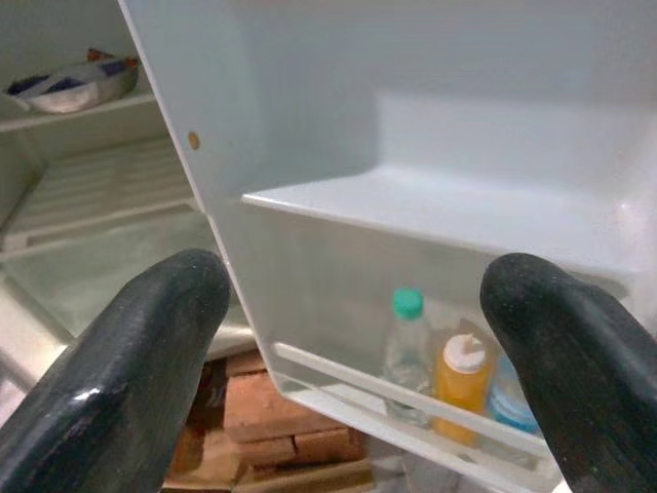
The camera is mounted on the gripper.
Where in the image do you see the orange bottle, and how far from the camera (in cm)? (x=460, y=379), 43 cm
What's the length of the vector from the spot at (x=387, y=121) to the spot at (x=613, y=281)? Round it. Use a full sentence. From the spot at (x=387, y=121) to the spot at (x=613, y=281) it is 21 cm.
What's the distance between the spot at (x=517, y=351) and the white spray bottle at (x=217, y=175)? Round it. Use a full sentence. I'd need a view that shows the white spray bottle, and this one doesn't.
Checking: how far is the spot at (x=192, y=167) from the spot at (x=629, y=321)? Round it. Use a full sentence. The spot at (x=192, y=167) and the spot at (x=629, y=321) are 34 cm apart.
